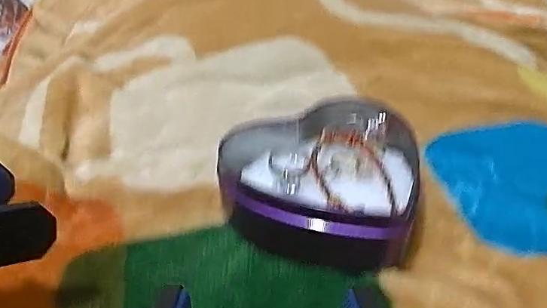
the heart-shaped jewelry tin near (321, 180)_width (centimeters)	9
